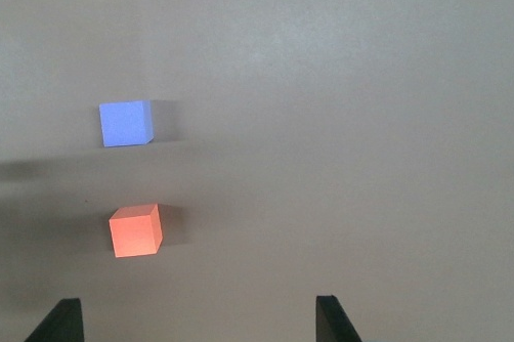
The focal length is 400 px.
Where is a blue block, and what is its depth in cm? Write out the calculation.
Pixel: (126, 121)
Edge pixels: (102, 125), (152, 121)
Size in the image = sqrt((152 - 102)^2 + (125 - 121)^2) = 50 px
Physical size: about 6.9 cm
Distance from the camera = focal length * physical size / size in the image = 400 * 6.9 / 50 = 55.2 cm
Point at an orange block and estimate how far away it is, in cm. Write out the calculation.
Pixel: (135, 226)
Edge pixels: (133, 206), (138, 255)
Size in the image = sqrt((138 - 133)^2 + (255 - 206)^2) = 49 px
Physical size: about 7.6 cm
Distance from the camera = focal length * physical size / size in the image = 400 * 7.6 / 49 = 62.0 cm
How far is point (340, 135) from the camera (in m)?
0.60
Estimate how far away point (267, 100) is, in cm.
59.5
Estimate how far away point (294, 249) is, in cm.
64.3
